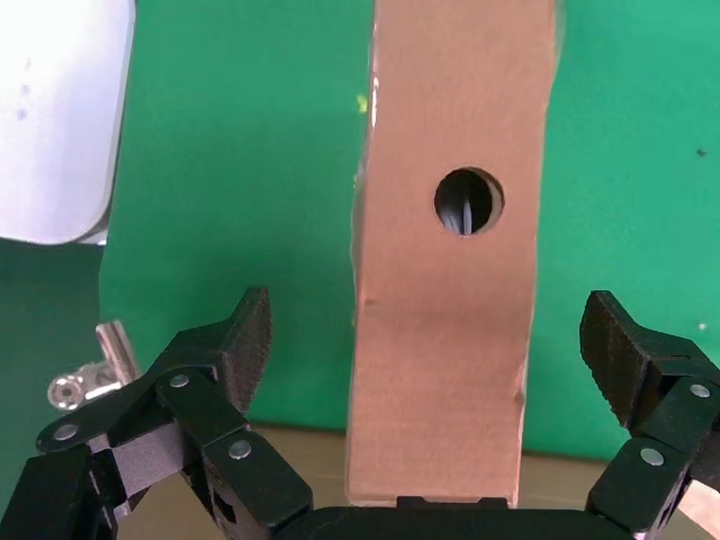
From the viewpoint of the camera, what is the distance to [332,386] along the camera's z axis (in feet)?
1.234

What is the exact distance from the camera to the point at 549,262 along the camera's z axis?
0.371 metres

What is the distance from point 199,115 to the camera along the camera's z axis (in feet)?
1.274

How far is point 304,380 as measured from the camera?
37.9 centimetres

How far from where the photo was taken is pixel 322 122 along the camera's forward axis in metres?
0.378

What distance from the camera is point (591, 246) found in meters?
0.368

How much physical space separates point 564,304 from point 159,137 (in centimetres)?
33.9

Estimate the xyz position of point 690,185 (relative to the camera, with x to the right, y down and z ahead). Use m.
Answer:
(0.255, -0.066, 0.358)

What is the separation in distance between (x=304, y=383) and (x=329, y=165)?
0.548ft

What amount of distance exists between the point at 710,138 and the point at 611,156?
0.077 meters

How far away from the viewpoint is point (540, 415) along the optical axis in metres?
0.374

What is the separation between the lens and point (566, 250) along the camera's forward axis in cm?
37.0

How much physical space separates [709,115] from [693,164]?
1.56 inches

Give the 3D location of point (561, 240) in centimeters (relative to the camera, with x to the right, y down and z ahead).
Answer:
(15.7, -2.3, 37.0)

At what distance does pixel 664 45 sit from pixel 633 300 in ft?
0.652

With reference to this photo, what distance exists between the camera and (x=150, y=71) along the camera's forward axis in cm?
39.1

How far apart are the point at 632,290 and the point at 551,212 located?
8.8cm

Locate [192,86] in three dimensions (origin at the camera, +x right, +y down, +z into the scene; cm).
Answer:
(-12.7, -14.1, 38.9)
